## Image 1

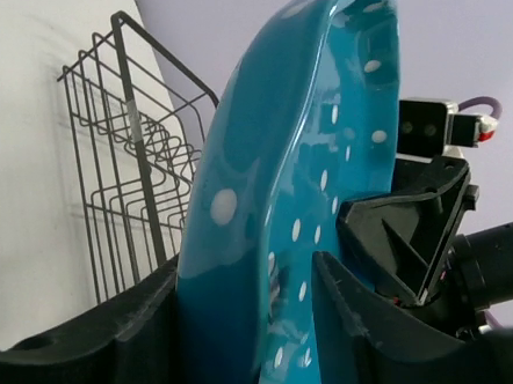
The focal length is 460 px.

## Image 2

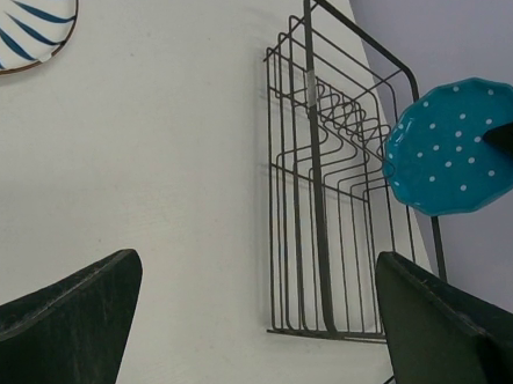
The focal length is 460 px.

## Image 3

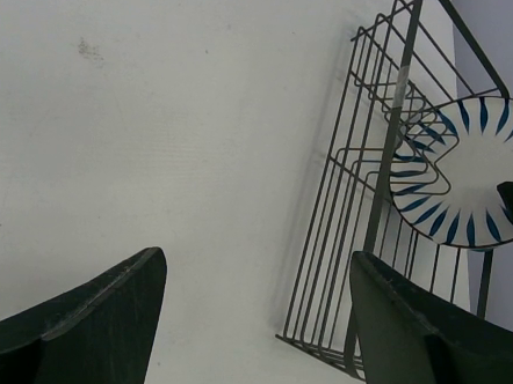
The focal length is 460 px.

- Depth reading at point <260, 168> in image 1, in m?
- About 0.106 m
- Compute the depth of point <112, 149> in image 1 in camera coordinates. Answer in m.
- About 0.544 m
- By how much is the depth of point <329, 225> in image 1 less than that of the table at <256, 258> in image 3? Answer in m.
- 0.234 m
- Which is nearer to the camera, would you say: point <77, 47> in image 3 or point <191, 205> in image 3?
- Point <77, 47> in image 3
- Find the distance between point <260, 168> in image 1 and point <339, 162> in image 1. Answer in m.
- About 0.109 m
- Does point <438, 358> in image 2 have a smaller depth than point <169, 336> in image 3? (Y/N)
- Y
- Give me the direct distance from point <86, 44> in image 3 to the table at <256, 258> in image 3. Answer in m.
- About 0.233 m
